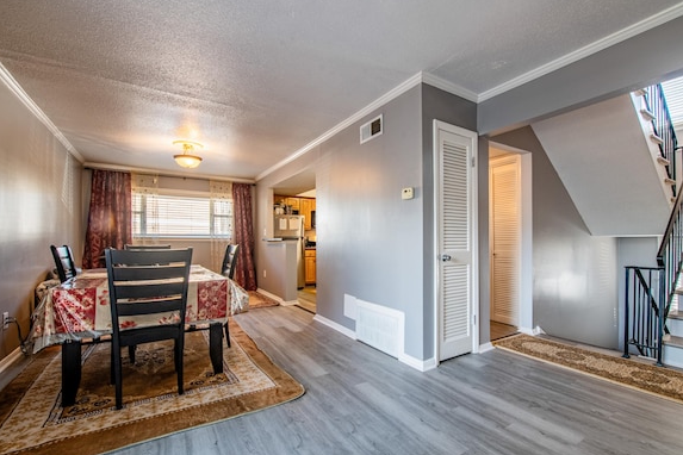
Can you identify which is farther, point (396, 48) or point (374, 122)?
point (374, 122)

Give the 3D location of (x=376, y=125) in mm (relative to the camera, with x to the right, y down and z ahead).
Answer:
(370, -1063, 3213)

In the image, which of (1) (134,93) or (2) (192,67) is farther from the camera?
(1) (134,93)

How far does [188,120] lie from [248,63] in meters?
1.60

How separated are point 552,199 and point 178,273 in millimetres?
4290

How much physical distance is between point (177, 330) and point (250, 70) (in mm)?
2117

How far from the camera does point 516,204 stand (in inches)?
151

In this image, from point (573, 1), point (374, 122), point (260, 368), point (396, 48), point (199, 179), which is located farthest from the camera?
point (199, 179)

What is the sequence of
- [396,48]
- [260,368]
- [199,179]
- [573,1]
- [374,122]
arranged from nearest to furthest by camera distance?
[573,1] → [396,48] → [260,368] → [374,122] → [199,179]

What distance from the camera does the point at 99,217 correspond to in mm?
5726

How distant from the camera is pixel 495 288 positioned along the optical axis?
4.19 meters

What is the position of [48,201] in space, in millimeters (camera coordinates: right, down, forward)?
(-3588, -316, 3930)

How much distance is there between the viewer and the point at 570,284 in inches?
165

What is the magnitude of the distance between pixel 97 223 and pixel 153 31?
490 centimetres

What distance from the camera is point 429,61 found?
2.46 m

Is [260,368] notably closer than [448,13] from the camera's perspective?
No

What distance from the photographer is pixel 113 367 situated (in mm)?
2235

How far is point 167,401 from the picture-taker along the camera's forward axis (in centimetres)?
216

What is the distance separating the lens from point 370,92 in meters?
2.97

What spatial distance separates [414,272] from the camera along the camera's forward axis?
2.72 meters

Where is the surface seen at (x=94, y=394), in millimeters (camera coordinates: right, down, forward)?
(-1750, 1192, 2265)

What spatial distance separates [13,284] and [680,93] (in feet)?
29.0

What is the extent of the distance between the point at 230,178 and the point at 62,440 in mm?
5665
